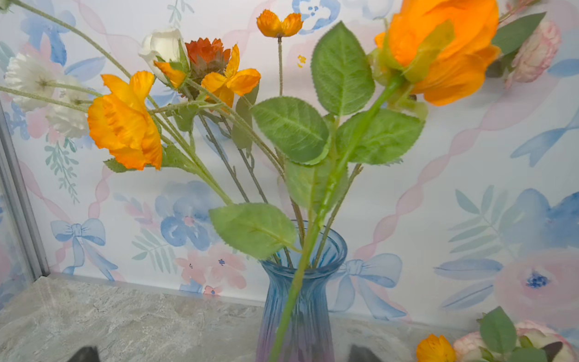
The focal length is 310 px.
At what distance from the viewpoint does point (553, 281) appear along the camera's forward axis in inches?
21.68

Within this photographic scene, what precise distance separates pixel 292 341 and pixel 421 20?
0.323 m

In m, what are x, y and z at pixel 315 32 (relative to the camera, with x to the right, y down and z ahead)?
(0.031, -0.197, 0.461)

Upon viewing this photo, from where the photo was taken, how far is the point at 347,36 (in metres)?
0.208

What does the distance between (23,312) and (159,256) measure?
0.272 m

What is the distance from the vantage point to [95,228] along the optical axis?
0.586 metres

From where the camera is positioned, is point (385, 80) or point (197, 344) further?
point (197, 344)

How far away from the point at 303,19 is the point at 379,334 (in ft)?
1.538

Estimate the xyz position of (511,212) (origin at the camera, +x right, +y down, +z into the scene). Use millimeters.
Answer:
(306, 43, 522)

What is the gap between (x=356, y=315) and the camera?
57.9 centimetres

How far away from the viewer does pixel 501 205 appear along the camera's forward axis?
1.709 ft

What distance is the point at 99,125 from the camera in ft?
0.633

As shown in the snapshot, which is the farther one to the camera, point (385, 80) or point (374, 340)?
point (374, 340)

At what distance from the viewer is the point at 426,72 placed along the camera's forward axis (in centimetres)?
19.4

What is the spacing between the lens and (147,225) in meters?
0.575

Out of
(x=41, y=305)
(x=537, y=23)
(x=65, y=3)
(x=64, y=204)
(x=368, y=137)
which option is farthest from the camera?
(x=64, y=204)

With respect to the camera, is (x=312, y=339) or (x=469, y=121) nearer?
(x=312, y=339)

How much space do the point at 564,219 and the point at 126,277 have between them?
74.4 cm

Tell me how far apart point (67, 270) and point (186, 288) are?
0.974 ft

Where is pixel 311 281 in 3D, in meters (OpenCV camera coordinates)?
(0.018, 0.094, 0.319)

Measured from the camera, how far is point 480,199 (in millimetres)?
520

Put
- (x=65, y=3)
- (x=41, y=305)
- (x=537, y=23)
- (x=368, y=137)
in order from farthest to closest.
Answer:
1. (x=41, y=305)
2. (x=65, y=3)
3. (x=537, y=23)
4. (x=368, y=137)

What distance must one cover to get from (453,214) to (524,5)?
0.848ft
